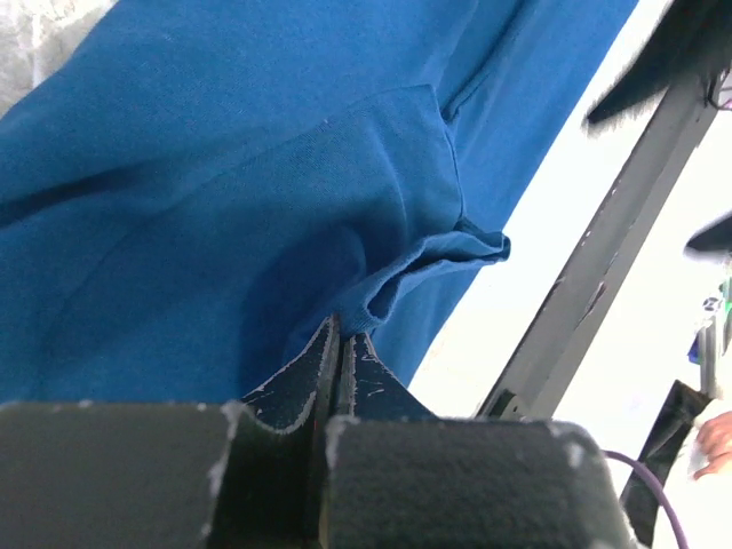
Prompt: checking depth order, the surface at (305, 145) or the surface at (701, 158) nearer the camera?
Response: The surface at (305, 145)

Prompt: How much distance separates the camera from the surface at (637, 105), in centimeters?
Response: About 16.0 cm

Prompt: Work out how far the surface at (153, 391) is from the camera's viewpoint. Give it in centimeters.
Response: About 17.0 cm

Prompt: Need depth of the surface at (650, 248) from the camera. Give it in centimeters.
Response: About 51.9 cm

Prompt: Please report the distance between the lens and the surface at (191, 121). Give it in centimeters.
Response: About 14.0 cm

